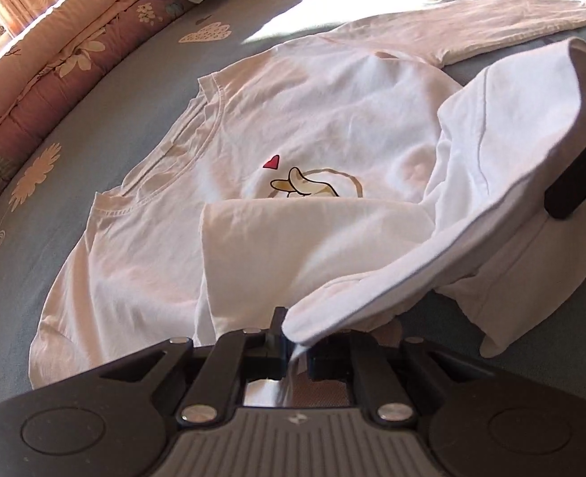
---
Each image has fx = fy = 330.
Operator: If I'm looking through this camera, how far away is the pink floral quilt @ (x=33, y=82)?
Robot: about 20.0 in
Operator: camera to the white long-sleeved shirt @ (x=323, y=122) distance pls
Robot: about 10.2 in
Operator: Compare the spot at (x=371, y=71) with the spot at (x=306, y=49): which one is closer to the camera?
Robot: the spot at (x=371, y=71)
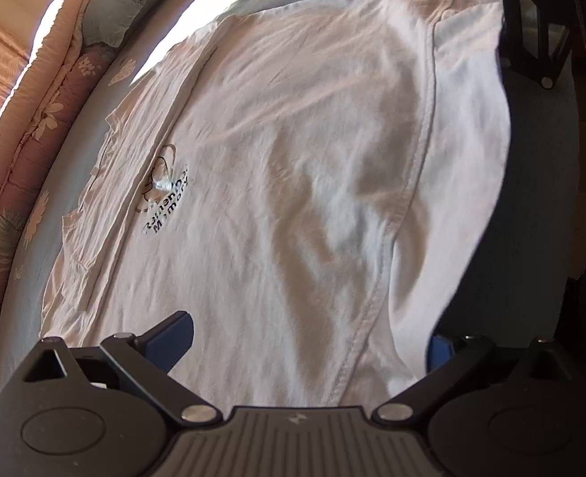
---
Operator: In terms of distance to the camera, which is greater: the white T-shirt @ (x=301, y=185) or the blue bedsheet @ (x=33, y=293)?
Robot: the blue bedsheet
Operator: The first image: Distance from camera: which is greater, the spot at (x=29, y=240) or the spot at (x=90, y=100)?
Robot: the spot at (x=90, y=100)
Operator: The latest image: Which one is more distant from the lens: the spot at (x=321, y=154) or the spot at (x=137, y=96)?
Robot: the spot at (x=137, y=96)
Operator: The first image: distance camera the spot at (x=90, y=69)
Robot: about 22.5 in
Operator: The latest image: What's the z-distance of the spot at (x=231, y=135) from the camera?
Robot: about 10.3 in
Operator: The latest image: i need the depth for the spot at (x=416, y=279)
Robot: about 5.6 in
